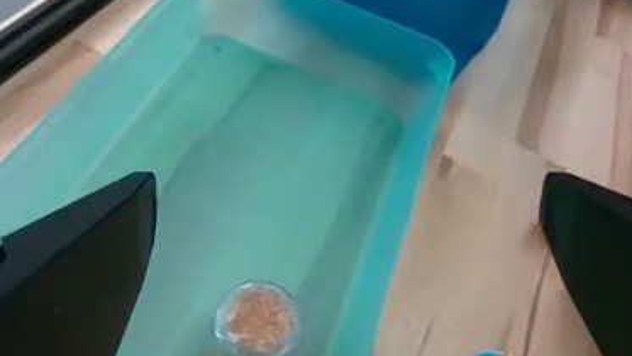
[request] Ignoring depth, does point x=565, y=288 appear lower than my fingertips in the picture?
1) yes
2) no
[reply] 1
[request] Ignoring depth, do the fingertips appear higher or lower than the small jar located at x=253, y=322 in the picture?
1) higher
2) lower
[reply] 1
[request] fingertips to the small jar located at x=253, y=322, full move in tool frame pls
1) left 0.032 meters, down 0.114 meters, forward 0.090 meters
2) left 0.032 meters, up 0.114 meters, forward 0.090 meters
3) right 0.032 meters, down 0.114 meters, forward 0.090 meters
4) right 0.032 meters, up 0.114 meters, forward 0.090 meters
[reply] 1
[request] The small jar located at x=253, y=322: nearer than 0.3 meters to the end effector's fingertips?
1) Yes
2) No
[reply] 1
